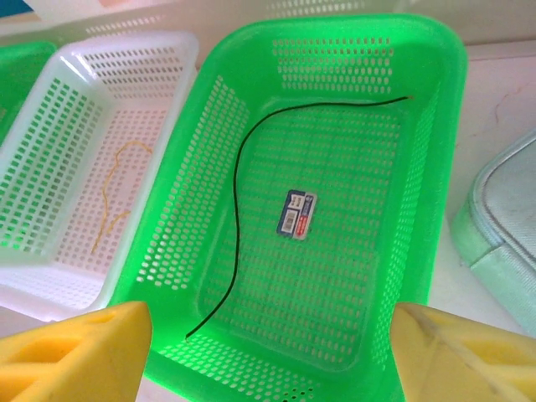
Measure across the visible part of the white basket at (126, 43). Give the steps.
Actual size ≈ 35.5 cm
Opposite edges: (21, 312), (127, 33)
Size in the image = √((127 − 21)² + (312 − 33)²) = 298 px
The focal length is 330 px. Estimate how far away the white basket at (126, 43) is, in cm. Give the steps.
Depth = focal length × actual size / size in the image = 330 × 35.5 / 298 = 39.3 cm
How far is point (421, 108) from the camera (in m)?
0.339
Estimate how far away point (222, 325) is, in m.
0.356
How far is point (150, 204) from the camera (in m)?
0.325
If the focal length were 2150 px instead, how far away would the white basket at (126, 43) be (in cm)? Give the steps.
Depth = focal length × actual size / size in the image = 2150 × 35.5 / 298 = 256.1 cm
